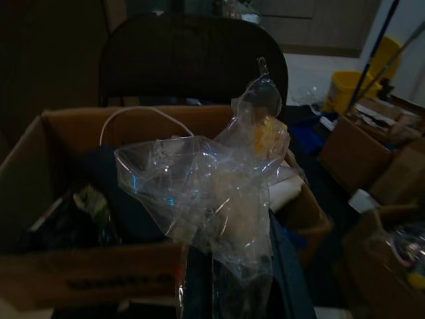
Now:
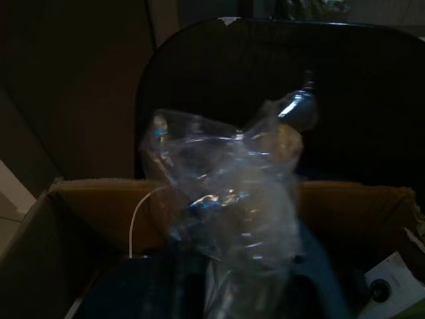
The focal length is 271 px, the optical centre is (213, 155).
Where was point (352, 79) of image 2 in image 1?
[226, 48]
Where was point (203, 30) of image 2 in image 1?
[143, 20]
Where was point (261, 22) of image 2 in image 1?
[176, 16]
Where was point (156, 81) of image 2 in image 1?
[113, 50]
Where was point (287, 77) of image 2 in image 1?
[192, 48]
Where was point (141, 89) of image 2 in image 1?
[104, 56]
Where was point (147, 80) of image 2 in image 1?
[107, 50]
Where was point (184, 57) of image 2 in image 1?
[132, 36]
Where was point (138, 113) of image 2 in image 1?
[101, 72]
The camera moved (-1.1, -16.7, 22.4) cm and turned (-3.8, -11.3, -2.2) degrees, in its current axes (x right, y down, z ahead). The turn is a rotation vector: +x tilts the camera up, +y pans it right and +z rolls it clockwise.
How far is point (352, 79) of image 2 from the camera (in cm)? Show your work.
Match in image 1: (226, 48)
Lens distortion: small
Without the rotation = (226, 48) rotated by (3.8, 11.3, 2.2) degrees = (287, 24)
Parallax in x = 287 - 352 = -65 px
Pixels from centre = 287 - 213 = 74 px
Depth = (focal length * move right - pixels from centre * move ahead) / parallax = (271 * (-1.1) - 74 * 22.4) / (-65) = (-298.1 - 1657.6) / (-65) = -1955.7 / (-65) = 30.1 cm
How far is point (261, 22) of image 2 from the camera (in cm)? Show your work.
Match in image 1: (176, 16)
Lens distortion: small
Without the rotation = (176, 16) rotated by (3.8, 11.3, 2.2) degrees = (235, -7)
Parallax in y = -7 - 22 = -29 px
Pixels from centre = -7 - 155 = -162 px
Depth = (focal length * move down - pixels from centre * move ahead) / parallax = (271 * (-16.7) - (-162) * 22.4) / (-29) = (-4525.7 - (-3628.8)) / (-29) = -896.9 / (-29) = 30.9 cm
